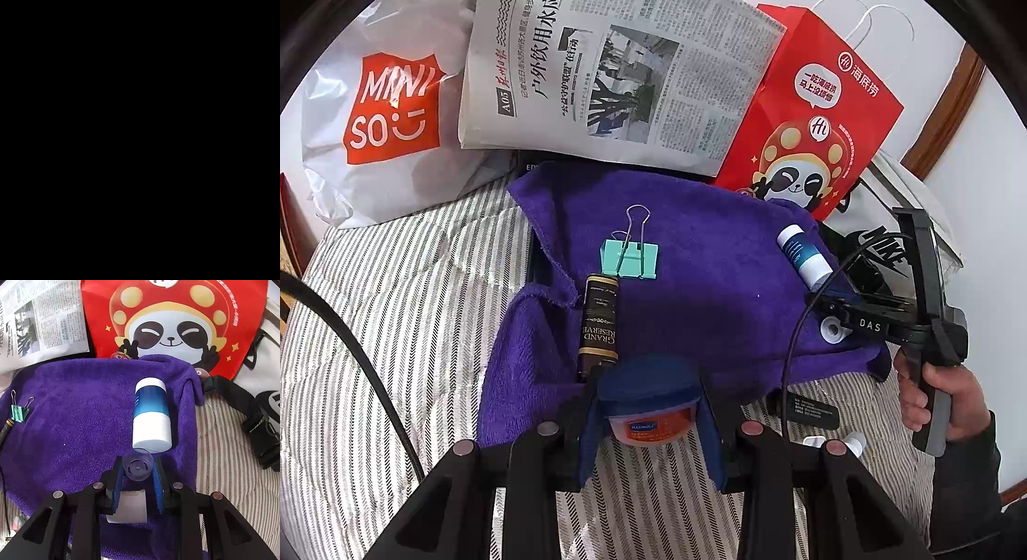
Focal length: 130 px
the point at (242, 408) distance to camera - 157 mm.
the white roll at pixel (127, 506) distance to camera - 82 mm.
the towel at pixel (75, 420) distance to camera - 154 mm.
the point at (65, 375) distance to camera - 185 mm.
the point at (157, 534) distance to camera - 85 mm.
